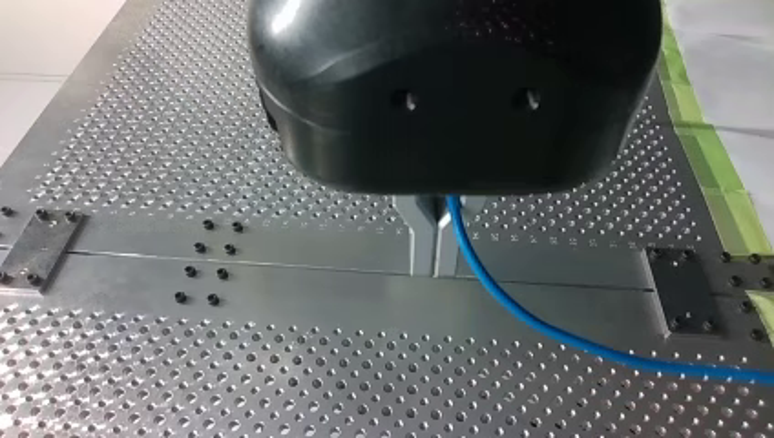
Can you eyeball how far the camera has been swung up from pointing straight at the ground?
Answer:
Approx. 42 deg
